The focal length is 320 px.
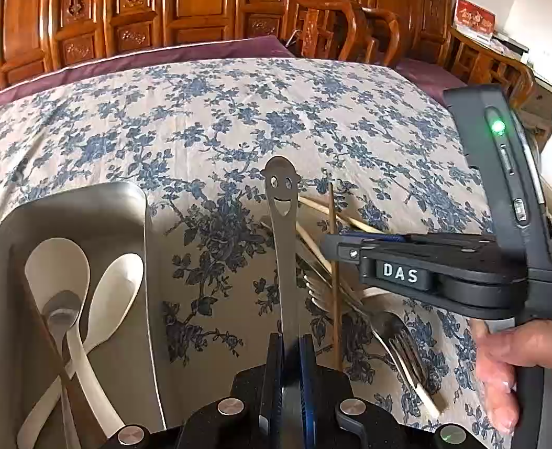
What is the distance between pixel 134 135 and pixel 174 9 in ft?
3.06

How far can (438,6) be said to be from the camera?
113.7 cm

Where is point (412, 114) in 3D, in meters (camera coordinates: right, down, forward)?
(0.223, -0.190, 0.482)

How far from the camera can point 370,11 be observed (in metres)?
0.73

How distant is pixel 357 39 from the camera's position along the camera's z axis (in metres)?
0.67

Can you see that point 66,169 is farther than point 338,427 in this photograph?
Yes

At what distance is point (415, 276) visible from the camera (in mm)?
137

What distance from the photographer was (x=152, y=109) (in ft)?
1.32

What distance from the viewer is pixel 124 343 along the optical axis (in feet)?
0.59

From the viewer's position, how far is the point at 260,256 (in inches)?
9.58

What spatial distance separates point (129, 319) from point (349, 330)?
149 mm

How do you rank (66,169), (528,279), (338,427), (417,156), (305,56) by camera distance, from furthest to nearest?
(305,56), (417,156), (66,169), (528,279), (338,427)

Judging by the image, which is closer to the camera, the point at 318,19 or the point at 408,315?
the point at 408,315

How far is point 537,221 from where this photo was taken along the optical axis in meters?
0.11

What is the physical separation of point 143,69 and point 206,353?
53.9 cm

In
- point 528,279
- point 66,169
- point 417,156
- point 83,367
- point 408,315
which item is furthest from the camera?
point 417,156

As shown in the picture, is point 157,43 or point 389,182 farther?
point 157,43

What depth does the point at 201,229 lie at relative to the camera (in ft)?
0.84

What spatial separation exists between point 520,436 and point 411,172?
30.1 cm

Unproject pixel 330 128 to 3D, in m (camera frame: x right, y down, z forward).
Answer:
(0.068, -0.125, 0.398)

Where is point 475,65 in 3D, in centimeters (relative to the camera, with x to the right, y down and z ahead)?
(85.6, -73.5, 110.2)

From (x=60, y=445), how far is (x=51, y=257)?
0.414 ft

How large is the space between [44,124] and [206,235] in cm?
35.4
